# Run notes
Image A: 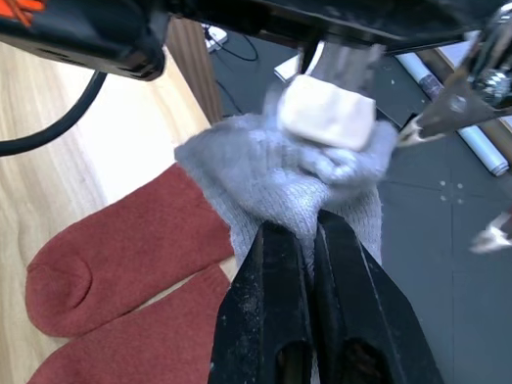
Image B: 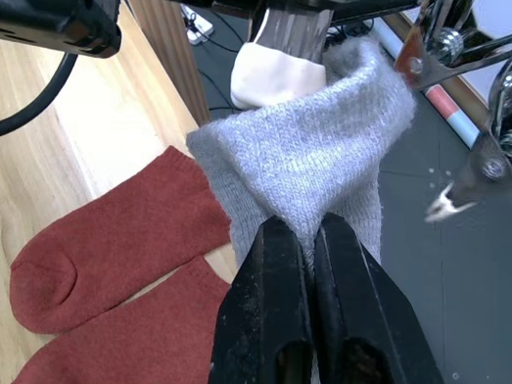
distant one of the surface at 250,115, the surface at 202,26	the surface at 202,26
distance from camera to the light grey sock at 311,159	3.5 inches
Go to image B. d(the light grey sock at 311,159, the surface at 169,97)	11.0 inches
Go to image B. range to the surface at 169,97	13.4 inches
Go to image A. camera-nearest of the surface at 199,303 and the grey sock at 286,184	the grey sock at 286,184
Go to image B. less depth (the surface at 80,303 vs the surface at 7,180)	the surface at 80,303
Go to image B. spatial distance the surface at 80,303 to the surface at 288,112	9.2 inches
